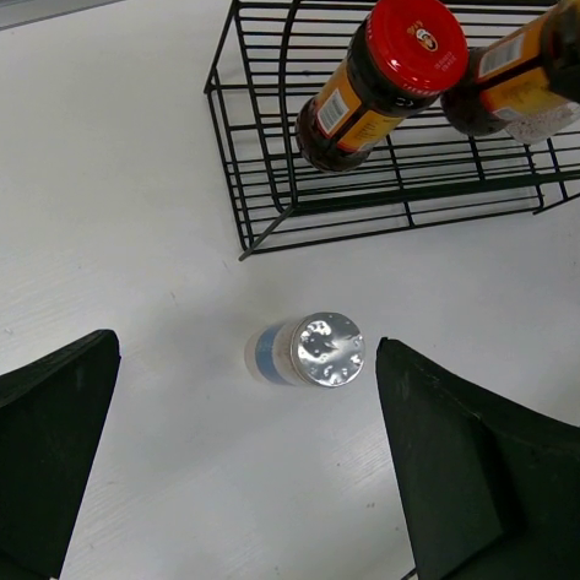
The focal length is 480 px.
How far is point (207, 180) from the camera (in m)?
0.52
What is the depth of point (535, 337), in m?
0.61
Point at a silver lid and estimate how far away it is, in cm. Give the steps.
Position in the image: (328, 341)
Edge pixels: (329, 313), (329, 386)
Apparent size = 386 − 313 = 73 px
True size ≈ 5.6 cm
Distance = focal length × true size / apparent size = 480 × 5.6 / 73 = 36.8 cm
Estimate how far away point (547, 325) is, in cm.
62.4
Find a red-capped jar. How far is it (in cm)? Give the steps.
Position in the image: (406, 58)
Edge pixels: (344, 60), (416, 112)
Apparent size = √((416 − 344)² + (112 − 60)²) = 89 px
True size ≈ 5.5 cm
Distance = focal length × true size / apparent size = 480 × 5.5 / 89 = 29.7 cm
